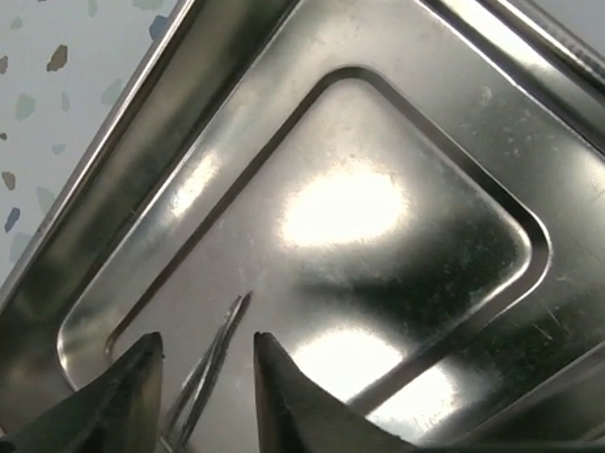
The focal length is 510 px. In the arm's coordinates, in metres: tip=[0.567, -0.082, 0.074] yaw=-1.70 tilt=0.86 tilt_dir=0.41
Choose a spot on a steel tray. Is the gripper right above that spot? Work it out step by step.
Steel tray: at (358, 139)
Spot straight below the gripper: (284, 304)
Error right in the picture ≈ 0.027 m
Error up in the picture ≈ 0.060 m
Picture right, in the arm's axes = (cos(yaw), sin(yaw)) = (cos(-1.70), sin(-1.70)) = (-0.129, -0.992)
Picture up, in the arm's axes = (-sin(yaw), cos(yaw)) = (0.992, -0.129)
Move = error right · picture right + error up · picture up = 0.027 · (-0.129, -0.992) + 0.060 · (0.992, -0.129) = (0.056, -0.035) m
New position = tip + move = (0.567, -0.082) + (0.056, -0.035) = (0.623, -0.117) m
Distance to move = √(0.056² + (-0.035)²) = 0.066 m
Lined up (within 0.02 m)? 0.066 ≥ 0.02, so no
